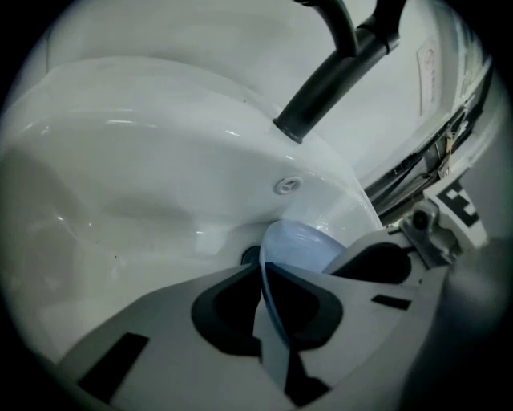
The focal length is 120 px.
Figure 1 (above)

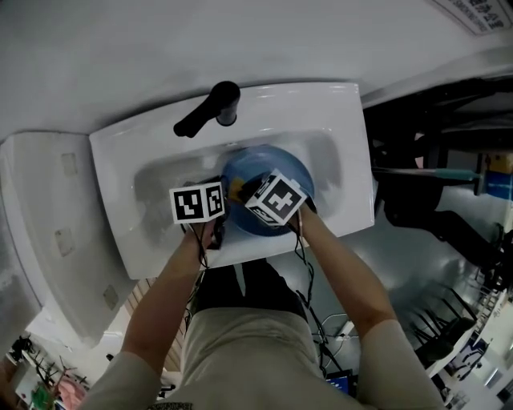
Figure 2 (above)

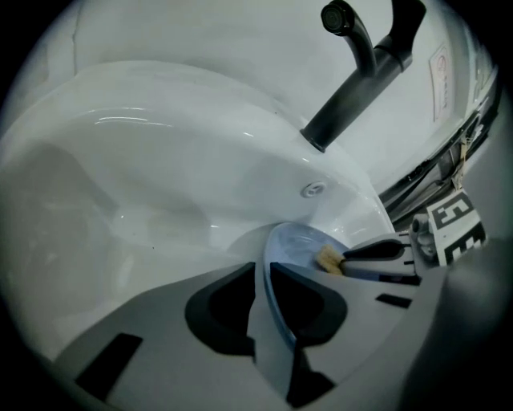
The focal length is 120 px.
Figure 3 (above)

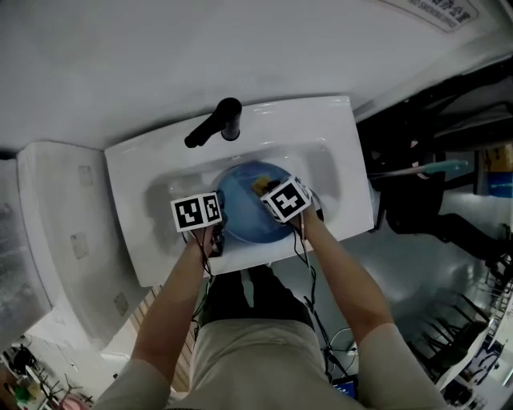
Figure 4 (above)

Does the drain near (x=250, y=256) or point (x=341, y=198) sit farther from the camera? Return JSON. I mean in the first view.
{"answer": "point (x=341, y=198)"}
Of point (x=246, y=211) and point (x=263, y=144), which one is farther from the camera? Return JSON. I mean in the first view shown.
{"answer": "point (x=246, y=211)"}
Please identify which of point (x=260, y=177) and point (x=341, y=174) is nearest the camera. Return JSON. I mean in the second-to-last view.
{"answer": "point (x=260, y=177)"}
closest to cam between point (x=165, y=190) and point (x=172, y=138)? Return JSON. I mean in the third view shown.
{"answer": "point (x=172, y=138)"}
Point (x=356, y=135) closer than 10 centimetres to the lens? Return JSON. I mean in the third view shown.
{"answer": false}
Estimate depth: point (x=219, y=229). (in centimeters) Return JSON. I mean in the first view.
{"answer_cm": 15.3}
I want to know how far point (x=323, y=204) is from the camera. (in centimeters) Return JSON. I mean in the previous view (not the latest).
{"answer_cm": 17.9}
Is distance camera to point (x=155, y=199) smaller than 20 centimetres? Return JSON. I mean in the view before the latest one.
{"answer": true}
